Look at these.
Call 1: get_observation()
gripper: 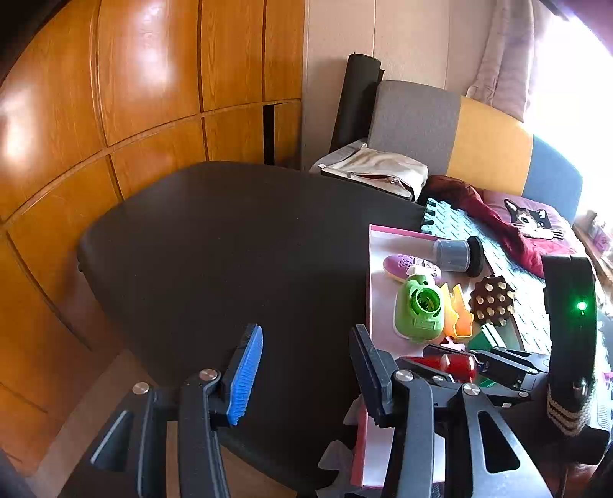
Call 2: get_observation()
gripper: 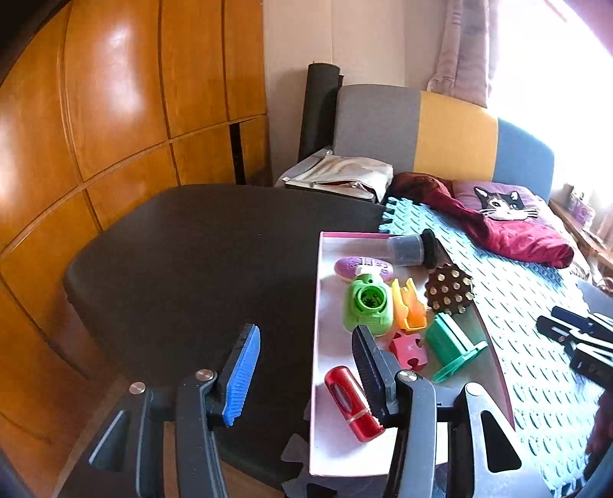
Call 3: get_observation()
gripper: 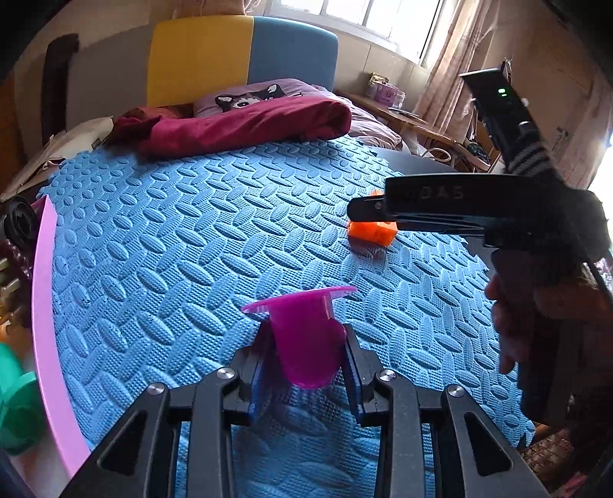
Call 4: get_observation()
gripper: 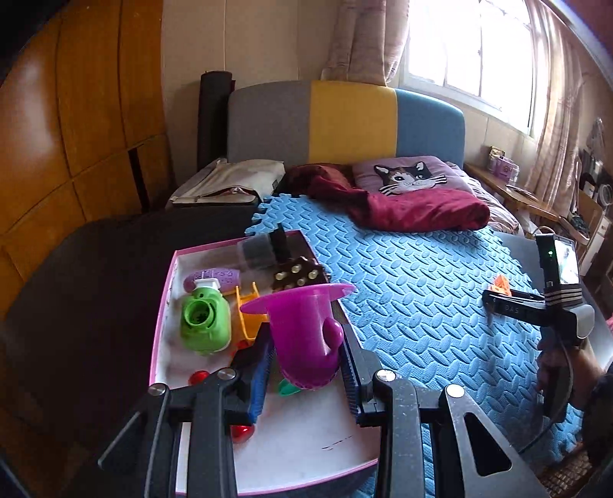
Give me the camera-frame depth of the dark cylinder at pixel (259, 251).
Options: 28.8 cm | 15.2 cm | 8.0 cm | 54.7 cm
28.8 cm
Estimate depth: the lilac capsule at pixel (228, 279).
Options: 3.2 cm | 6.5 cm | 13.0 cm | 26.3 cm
26.3 cm
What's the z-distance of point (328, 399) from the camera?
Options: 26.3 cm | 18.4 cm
18.4 cm
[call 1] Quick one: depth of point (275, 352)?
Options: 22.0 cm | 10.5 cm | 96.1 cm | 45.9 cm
22.0 cm
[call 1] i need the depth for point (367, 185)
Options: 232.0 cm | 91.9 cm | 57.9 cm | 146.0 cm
57.9 cm
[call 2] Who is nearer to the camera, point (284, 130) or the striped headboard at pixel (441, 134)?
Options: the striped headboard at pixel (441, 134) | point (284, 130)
the striped headboard at pixel (441, 134)
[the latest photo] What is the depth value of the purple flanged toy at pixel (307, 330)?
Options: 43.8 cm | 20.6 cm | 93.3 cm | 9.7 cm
9.7 cm
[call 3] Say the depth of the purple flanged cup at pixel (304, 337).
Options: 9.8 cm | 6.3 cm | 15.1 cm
9.8 cm
